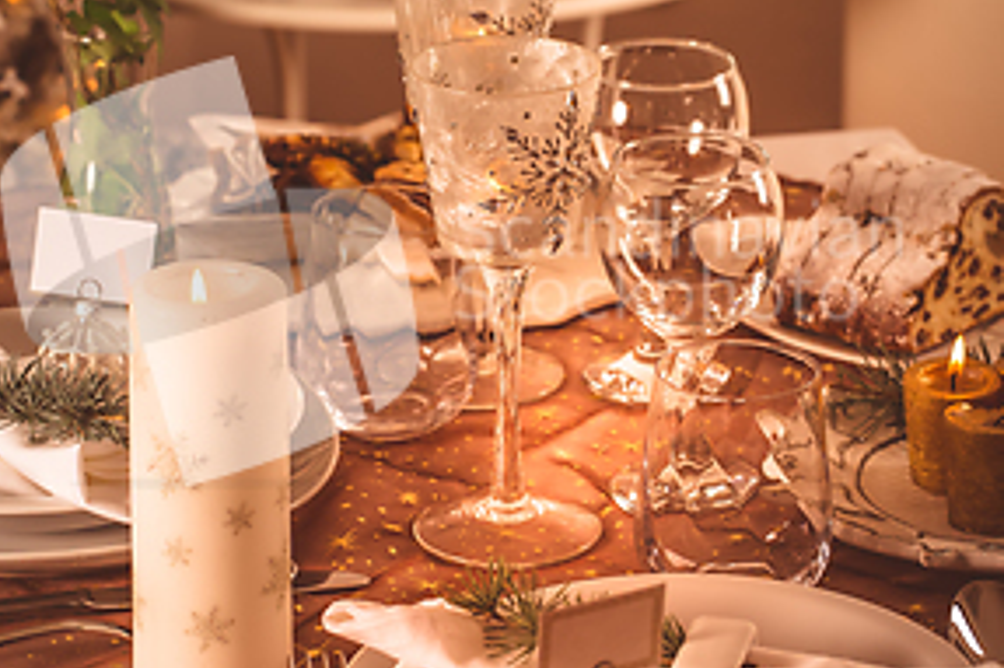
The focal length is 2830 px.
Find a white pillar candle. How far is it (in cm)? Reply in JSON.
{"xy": [211, 494], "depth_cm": 112.4}
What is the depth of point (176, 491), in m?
1.123
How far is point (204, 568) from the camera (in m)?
1.129
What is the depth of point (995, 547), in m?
1.229
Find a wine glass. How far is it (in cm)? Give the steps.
Location: (508, 229)
Edges: (508, 40), (515, 564)
Size in the image = √((515 − 508)² + (564 − 40)²) = 524 px
Actual size ≈ 22.9 cm
Distance from the camera = focal length × actual size / size in the image = 2830 × 22.9 / 524 = 123.7 cm
